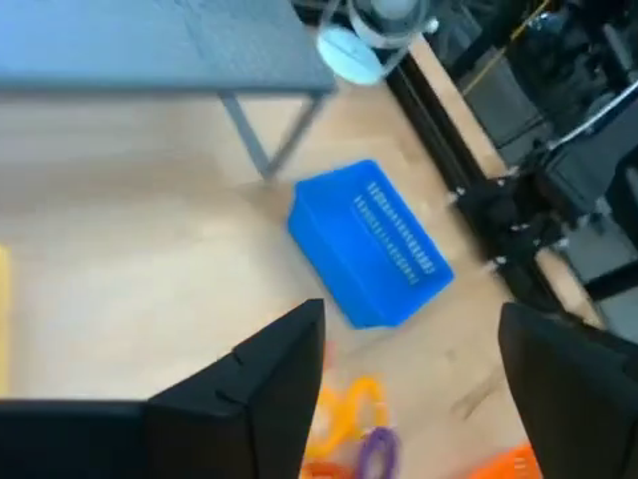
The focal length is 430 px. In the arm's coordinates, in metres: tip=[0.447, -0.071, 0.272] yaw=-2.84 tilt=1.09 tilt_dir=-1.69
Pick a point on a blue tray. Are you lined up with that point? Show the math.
Blue tray: at (368, 260)
Where the gripper would land if lowered vertically: (131, 452)
Gap right in the picture ≈ 0.198 m
Gap up in the picture ≈ 0.224 m
Picture right, in the arm's axes = (cos(yaw), sin(yaw)) = (cos(-2.84), sin(-2.84)) = (-0.955, -0.297)
Picture up, in the arm's axes = (-sin(yaw), cos(yaw)) = (0.297, -0.955)
Move = gap right × picture right + gap up × picture up = 0.198 × (-0.955, -0.297) + 0.224 × (0.297, -0.955) = (-0.123, -0.273) m
New position = tip + move = (0.447, -0.071) + (-0.123, -0.273) = (0.324, -0.344) m
Length of the move = √((-0.123)² + (-0.273)²) = 0.299 m
Lined up (within 0.02 m)? 0.299 ≥ 0.02, so no
